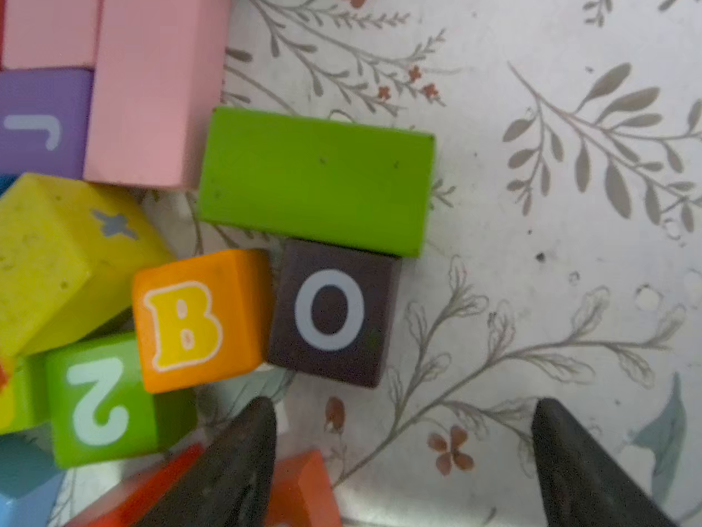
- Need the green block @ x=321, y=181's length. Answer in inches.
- It measures roughly 2.4 inches.
